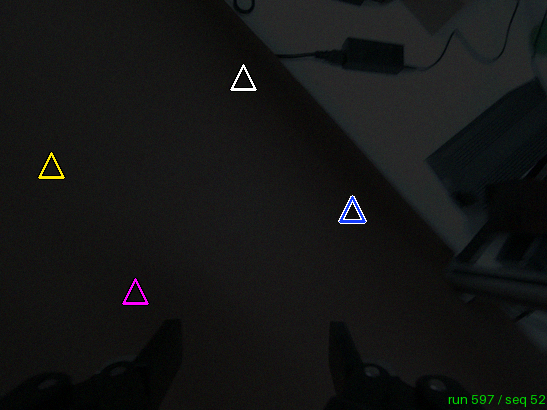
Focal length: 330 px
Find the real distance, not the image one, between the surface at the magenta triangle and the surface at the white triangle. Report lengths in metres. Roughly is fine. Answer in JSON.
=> {"value_m": 0.37}
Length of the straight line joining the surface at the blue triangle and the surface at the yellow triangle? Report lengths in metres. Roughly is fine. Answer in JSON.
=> {"value_m": 0.46}
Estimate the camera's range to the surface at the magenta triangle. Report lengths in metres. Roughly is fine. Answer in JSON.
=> {"value_m": 0.49}
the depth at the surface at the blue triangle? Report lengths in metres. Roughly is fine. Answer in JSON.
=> {"value_m": 0.55}
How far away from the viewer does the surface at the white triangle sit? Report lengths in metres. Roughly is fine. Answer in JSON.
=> {"value_m": 0.53}
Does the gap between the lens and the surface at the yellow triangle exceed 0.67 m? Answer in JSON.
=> {"value": false}
